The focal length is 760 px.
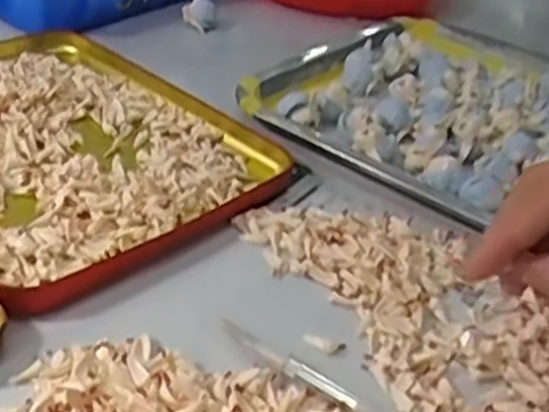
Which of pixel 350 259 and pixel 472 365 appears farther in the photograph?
pixel 350 259

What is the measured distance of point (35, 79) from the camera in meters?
0.50

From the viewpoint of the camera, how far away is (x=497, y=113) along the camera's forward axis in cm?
50.6

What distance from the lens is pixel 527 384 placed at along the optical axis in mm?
340

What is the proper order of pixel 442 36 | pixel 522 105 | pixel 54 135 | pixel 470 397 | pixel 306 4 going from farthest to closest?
pixel 306 4
pixel 442 36
pixel 522 105
pixel 54 135
pixel 470 397

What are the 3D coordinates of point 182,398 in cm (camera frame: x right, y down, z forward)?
(-3.6, 7.5, 29.9)

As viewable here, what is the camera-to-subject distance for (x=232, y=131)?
480 mm

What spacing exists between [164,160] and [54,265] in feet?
0.36

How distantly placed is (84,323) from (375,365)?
0.426 ft

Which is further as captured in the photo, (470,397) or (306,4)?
(306,4)

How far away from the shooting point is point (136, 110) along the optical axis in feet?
1.62

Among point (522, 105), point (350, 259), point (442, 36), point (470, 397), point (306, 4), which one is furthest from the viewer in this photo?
point (306, 4)

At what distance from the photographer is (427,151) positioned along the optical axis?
46.1 cm

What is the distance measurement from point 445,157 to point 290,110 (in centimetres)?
10.0

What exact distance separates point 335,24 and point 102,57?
0.25 meters

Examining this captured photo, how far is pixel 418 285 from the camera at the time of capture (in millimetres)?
381

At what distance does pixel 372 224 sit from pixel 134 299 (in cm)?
13.4

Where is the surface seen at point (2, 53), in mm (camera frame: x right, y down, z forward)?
(-201, -112, 541)

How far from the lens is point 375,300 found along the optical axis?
14.55 inches

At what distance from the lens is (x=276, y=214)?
418 mm

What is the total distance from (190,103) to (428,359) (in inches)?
9.47

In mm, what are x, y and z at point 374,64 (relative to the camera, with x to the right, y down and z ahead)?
(72, -103, 551)
